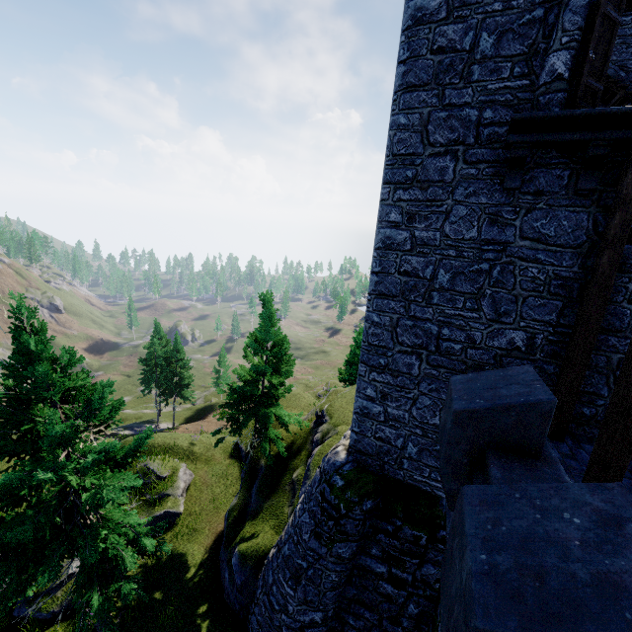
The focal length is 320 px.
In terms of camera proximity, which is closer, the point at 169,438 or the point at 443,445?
the point at 443,445

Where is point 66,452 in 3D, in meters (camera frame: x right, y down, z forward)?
(-7.51, 4.12, 9.52)

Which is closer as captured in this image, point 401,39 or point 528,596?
point 528,596

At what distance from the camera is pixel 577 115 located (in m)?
5.86

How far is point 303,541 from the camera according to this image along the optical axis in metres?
10.1

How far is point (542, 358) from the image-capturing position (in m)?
7.28

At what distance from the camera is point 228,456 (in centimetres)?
2220

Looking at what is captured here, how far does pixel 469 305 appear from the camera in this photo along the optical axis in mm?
7730

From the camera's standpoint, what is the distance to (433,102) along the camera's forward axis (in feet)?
23.8

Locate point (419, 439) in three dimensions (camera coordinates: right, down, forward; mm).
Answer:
(2919, 3505, 8938)

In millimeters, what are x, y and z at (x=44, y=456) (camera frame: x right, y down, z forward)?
(-9302, 4829, 10844)

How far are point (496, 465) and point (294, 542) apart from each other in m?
8.74

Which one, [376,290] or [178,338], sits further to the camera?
[178,338]

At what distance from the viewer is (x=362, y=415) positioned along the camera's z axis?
9.56 meters

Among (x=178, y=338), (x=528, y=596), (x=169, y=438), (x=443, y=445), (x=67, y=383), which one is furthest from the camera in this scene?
(x=178, y=338)

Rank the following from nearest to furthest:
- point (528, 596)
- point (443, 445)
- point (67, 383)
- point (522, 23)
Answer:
point (528, 596), point (443, 445), point (522, 23), point (67, 383)

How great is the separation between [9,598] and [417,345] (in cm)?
1304

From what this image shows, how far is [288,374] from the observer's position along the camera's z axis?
17.5 m

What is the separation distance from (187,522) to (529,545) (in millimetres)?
19123

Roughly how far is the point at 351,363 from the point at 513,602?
105ft

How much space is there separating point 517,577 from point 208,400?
57.8 meters

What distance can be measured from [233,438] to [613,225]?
82.6ft

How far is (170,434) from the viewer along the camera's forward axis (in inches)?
884
